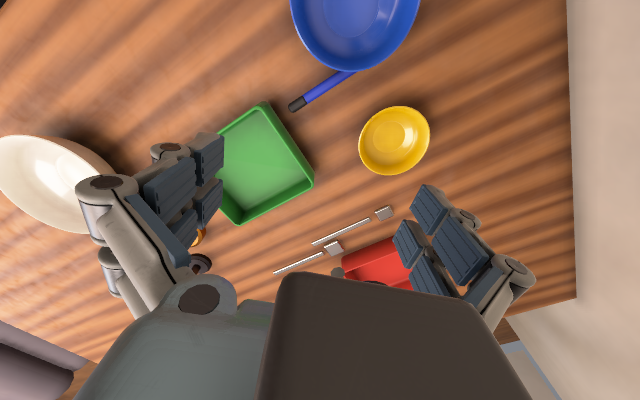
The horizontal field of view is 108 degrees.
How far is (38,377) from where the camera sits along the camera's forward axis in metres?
0.94

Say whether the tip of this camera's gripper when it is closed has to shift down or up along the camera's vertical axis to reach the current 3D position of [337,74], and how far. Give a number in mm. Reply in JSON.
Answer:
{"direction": "up", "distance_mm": 163}

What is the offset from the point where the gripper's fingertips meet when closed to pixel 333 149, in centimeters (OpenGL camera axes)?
(2.2, 7.7, -22.3)

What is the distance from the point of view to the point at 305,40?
260 millimetres

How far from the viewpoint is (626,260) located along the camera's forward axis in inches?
14.60

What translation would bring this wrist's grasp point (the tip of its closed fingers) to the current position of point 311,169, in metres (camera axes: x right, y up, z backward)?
(-0.013, 0.046, -0.228)

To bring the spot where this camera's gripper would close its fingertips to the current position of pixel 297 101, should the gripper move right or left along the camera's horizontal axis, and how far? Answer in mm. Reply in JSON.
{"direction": "left", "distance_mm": 31}

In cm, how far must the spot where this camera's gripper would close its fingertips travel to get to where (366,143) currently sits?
23.3

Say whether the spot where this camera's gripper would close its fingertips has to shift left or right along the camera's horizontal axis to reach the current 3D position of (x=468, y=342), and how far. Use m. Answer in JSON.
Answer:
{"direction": "right", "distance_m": 0.020}

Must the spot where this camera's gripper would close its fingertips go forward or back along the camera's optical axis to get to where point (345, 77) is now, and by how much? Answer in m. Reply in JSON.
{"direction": "forward", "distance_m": 0.161}

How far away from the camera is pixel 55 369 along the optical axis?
99.0 centimetres

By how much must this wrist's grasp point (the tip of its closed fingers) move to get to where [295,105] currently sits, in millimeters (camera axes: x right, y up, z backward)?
(-34, 129, -178)

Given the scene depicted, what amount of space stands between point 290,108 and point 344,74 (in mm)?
86

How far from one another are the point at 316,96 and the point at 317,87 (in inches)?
0.45

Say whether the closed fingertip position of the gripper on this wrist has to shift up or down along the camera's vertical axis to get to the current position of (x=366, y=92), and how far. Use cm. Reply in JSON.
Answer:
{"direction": "up", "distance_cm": 14.8}

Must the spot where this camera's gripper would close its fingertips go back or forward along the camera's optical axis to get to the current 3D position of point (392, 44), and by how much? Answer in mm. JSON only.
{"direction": "forward", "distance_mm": 117}

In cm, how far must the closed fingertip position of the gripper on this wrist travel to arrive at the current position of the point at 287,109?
23.6

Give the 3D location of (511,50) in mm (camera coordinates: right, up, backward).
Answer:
(248, 193, -301)

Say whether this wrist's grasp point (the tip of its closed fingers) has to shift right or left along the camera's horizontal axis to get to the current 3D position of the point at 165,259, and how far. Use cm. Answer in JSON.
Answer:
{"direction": "left", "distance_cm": 3.9}
